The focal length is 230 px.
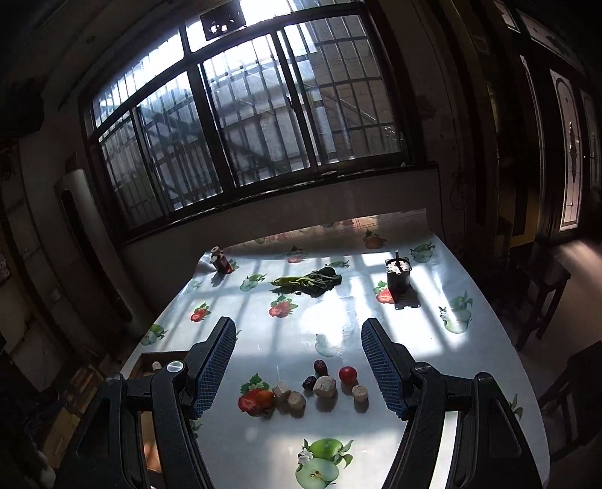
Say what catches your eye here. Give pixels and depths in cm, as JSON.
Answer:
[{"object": "tablecloth", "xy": [339, 320], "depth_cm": 48.7}, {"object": "black cup", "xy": [397, 272], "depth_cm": 48.7}, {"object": "small brown bottle", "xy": [222, 263], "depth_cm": 84.2}, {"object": "red tomato", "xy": [348, 374], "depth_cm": 33.7}]

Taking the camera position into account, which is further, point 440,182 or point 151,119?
point 151,119

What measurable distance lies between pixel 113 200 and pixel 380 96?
244.9cm

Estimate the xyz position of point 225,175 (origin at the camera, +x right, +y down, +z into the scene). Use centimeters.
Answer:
(-51.2, -60.0, 151.9)

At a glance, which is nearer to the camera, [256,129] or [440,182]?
[440,182]

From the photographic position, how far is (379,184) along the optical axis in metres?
1.267

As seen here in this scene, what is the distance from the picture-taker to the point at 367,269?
2.041 ft

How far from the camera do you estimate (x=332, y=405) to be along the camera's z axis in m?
0.318

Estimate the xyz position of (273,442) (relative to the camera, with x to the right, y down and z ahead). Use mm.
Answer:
(-37, 285, 277)

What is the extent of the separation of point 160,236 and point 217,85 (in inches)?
48.99

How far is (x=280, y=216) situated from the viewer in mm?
1456

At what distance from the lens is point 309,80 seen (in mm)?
1131

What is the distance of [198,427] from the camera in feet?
1.035

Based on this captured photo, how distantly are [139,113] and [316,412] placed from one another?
2.198 meters

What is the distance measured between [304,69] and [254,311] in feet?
4.704

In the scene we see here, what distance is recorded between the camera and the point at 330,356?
40.8 cm

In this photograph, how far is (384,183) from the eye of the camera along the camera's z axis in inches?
49.57
